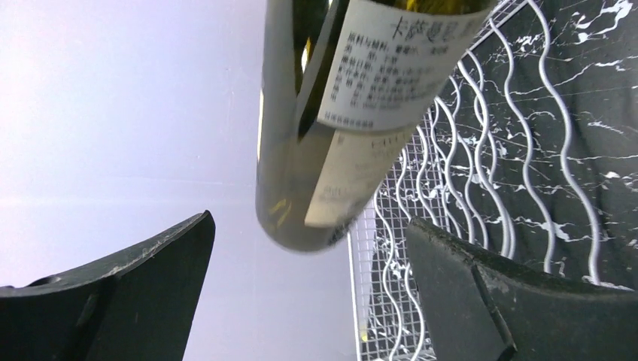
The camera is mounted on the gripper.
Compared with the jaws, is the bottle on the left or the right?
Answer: Right
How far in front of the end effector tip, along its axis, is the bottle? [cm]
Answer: Approx. 1.3 centimetres
